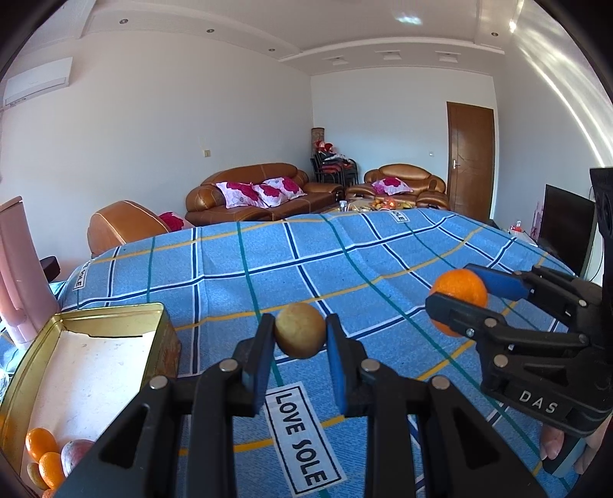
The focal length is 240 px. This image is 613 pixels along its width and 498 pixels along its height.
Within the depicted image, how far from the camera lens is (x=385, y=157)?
3.667 meters

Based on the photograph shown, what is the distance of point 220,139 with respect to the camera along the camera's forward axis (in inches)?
101.87

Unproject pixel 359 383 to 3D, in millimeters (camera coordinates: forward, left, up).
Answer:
(73, -21, -43)

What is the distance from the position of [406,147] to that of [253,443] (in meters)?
4.335

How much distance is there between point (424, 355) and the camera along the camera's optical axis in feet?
0.629

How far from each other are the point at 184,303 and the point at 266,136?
11.661ft

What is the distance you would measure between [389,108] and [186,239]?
170.05 inches

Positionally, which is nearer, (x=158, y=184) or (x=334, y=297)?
(x=334, y=297)

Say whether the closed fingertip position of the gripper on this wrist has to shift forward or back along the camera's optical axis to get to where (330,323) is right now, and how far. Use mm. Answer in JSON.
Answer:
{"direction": "back", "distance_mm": 23}

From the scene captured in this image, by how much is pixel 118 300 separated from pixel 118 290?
0.065ft

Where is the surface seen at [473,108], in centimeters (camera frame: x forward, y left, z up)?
(247.0, -292.5, 258.9)

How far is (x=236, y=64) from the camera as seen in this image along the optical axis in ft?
7.691

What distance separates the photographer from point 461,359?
175 millimetres

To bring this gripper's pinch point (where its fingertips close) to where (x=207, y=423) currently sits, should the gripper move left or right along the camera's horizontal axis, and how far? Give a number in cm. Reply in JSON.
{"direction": "left", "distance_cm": 2.6}

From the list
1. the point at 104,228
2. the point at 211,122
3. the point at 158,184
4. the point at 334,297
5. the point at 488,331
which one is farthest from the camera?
the point at 211,122

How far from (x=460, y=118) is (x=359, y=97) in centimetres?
188.8

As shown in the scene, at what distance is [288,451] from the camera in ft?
0.402

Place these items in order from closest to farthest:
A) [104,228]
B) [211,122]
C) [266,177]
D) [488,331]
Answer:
[488,331] → [104,228] → [211,122] → [266,177]

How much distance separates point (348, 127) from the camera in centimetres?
378.9

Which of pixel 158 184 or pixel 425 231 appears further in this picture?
pixel 158 184

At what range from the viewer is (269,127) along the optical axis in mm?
3197

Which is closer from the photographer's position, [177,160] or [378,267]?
[378,267]

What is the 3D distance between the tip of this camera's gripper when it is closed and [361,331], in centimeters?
12.9

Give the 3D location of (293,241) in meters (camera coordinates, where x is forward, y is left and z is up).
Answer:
(0.364, 0.010, 0.031)

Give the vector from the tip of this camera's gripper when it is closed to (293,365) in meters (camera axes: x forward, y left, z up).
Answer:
(0.070, 0.006, -0.059)

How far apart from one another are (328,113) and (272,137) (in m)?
1.463

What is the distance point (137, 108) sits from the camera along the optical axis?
158.4 centimetres
